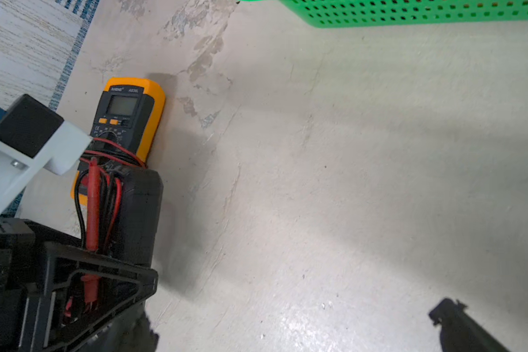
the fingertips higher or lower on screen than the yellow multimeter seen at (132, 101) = lower
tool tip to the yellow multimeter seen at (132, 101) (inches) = 12.8
